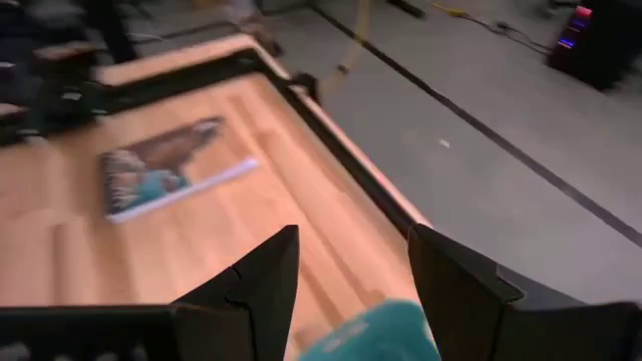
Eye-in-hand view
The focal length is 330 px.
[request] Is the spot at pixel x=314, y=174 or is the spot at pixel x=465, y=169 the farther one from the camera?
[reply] I'd go with the spot at pixel x=465, y=169.
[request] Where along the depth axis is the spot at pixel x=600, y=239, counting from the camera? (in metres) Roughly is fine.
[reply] I'd say 1.4m.
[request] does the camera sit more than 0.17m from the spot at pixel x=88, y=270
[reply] Yes
